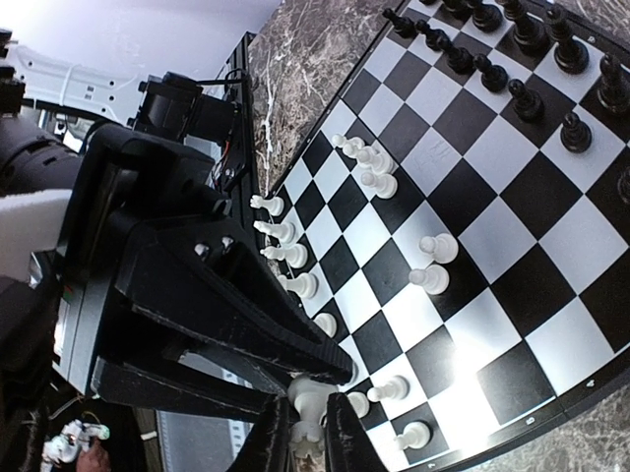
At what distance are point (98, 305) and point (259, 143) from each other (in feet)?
1.149

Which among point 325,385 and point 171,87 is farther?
point 171,87

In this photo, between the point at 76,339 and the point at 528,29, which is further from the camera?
the point at 528,29

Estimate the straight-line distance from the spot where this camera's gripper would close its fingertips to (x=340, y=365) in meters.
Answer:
0.018

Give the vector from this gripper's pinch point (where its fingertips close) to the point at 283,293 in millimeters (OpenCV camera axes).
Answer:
(-9, -31, 30)

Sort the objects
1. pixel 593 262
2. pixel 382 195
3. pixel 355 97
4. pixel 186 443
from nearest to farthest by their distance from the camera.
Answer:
pixel 593 262 → pixel 382 195 → pixel 355 97 → pixel 186 443

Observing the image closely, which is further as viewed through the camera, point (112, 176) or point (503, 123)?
point (503, 123)

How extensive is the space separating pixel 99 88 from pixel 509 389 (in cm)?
45.9

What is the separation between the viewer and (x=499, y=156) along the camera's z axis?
5.91 inches

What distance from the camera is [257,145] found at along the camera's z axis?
1.339ft

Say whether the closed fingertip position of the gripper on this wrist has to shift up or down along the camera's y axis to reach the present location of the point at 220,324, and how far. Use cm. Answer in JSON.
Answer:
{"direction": "up", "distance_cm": 2.8}

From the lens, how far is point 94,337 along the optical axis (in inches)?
3.36

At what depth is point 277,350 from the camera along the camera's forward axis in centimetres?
9.4

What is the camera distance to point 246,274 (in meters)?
0.128

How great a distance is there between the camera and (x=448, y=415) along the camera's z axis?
0.150m

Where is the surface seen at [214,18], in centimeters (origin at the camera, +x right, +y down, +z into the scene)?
(-16.5, -39.3, 50.4)

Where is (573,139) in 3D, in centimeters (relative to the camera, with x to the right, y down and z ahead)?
(11.8, -4.3, 11.2)

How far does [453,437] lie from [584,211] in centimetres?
12.8

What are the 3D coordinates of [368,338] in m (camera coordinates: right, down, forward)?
(0.040, 0.064, 0.204)

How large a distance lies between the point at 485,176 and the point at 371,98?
0.372 feet

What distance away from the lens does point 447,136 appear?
0.177 meters

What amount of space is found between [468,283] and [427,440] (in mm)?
89

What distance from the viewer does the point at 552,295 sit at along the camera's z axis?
0.121 metres

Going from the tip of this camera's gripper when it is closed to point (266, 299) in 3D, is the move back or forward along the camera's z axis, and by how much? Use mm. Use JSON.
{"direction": "forward", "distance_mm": 30}

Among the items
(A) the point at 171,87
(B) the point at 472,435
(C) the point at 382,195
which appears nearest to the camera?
(B) the point at 472,435

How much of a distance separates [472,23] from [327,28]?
0.204m

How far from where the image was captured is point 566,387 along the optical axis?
10.7 centimetres
